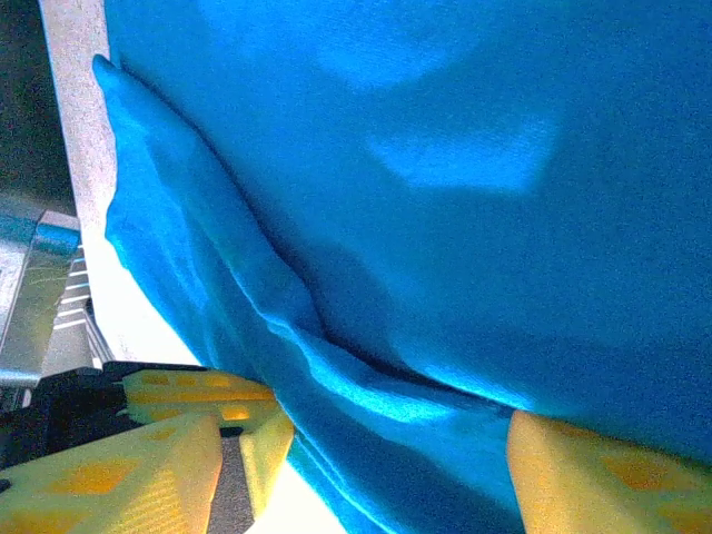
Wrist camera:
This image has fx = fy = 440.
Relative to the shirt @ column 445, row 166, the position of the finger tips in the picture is lower.
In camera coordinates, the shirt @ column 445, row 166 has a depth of 9 cm.
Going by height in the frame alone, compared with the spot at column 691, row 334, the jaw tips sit lower.
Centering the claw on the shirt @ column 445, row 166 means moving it 2 cm to the right and 5 cm up.
